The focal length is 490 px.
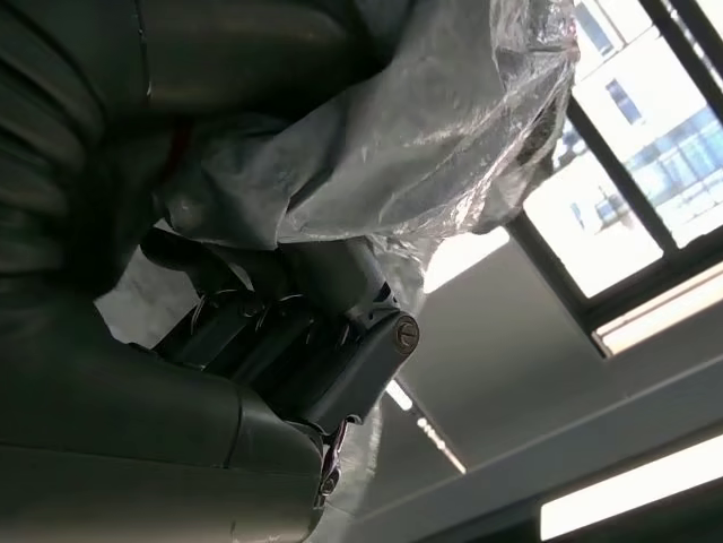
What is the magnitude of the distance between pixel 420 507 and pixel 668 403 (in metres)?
2.182

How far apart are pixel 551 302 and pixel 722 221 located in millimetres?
1328

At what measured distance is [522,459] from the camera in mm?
3850

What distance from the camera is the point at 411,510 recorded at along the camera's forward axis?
419.8 cm

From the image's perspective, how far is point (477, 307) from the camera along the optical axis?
151.23 inches

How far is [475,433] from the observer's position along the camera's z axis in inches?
159.71

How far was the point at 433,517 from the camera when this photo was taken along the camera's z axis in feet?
13.562

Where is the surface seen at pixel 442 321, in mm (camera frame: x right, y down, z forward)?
(665, 411, 3941)

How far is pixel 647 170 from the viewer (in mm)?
3425

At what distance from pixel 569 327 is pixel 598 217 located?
2.830 ft

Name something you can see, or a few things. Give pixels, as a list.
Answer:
- package [420,136]

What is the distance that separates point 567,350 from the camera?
12.199 ft

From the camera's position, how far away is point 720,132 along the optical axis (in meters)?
3.258

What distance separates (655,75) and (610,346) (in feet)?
6.580

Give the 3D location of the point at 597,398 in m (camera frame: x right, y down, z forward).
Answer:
(1.875, 1.011, 3.734)
